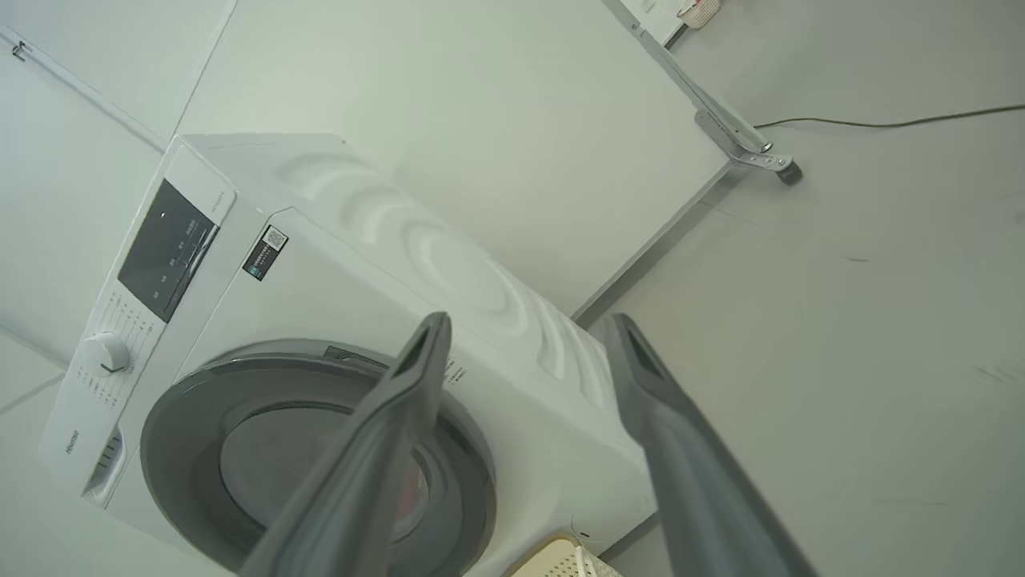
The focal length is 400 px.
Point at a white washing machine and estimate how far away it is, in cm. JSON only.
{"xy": [286, 267], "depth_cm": 42.2}
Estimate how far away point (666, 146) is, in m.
0.962
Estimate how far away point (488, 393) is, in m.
0.506
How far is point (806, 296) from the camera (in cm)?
67.5
